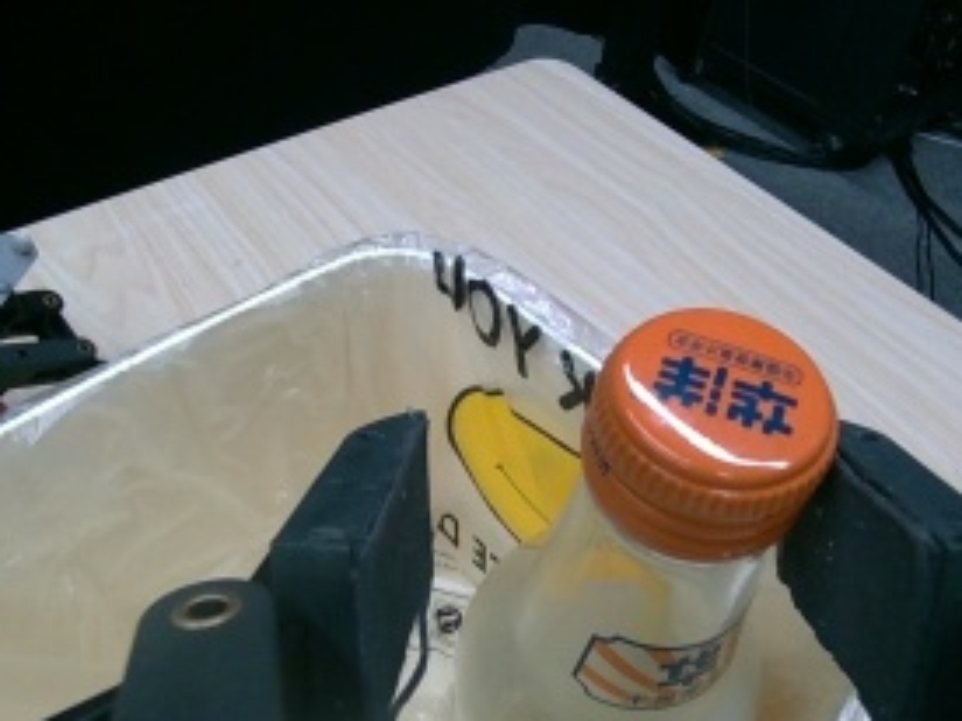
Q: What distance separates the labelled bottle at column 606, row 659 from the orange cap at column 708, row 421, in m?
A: Around 0.039 metres.
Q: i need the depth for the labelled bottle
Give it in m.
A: About 0.100 metres from the camera.
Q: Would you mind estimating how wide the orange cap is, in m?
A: Best guess: 0.025 metres.
